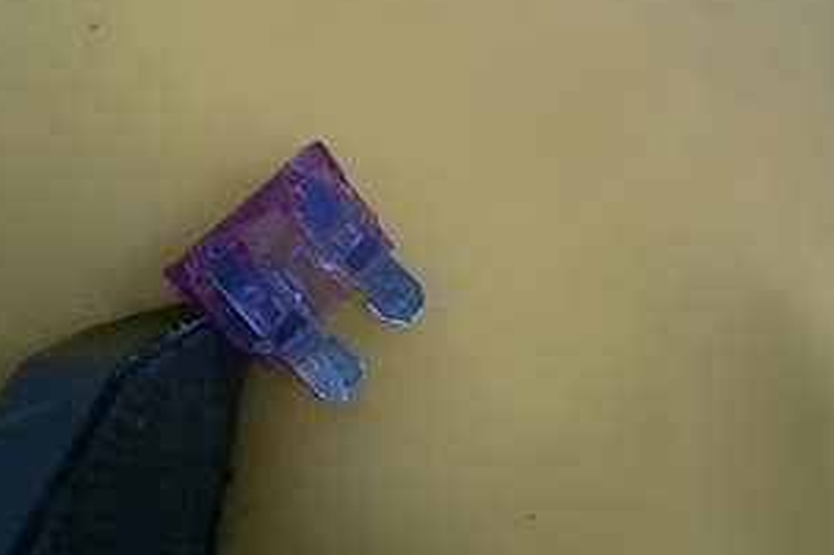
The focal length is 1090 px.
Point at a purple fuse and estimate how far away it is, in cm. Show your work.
Location: (288, 263)
Endpoints: (239, 349), (379, 224)
Size in the image = √((379 - 239)² + (349 - 224)²) = 188 px
Actual size ≈ 1.7 cm
Depth = focal length × actual size / size in the image = 1090 × 1.7 / 188 = 9.9 cm
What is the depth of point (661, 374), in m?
0.12
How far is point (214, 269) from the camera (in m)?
0.09
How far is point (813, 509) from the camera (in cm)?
11.5
